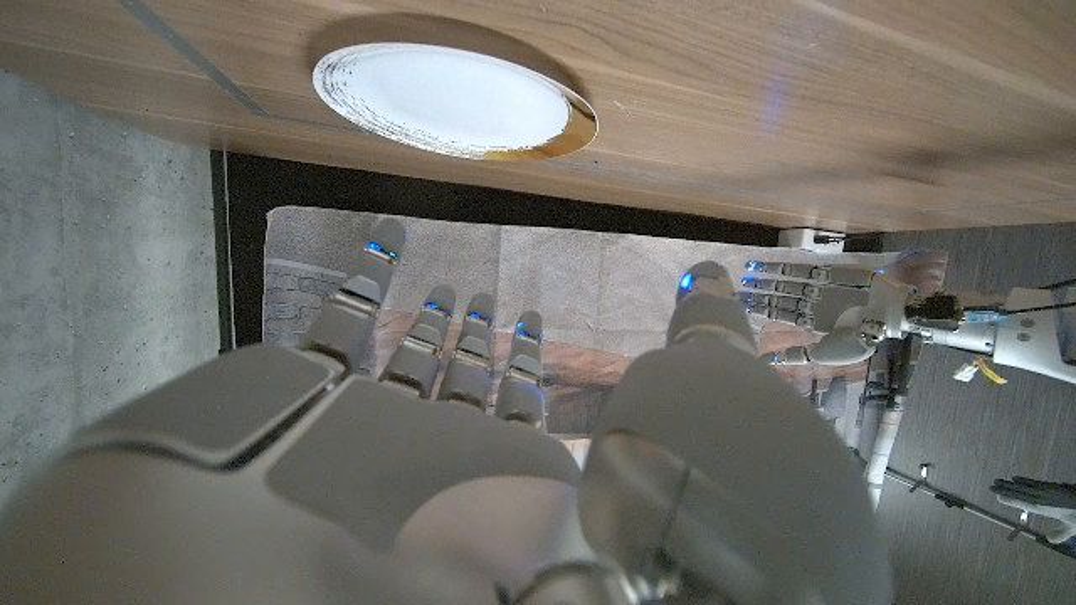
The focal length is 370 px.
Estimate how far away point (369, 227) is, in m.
0.675
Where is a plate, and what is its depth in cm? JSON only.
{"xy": [451, 98], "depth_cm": 35.2}
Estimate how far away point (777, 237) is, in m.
0.968
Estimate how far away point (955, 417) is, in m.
1.629
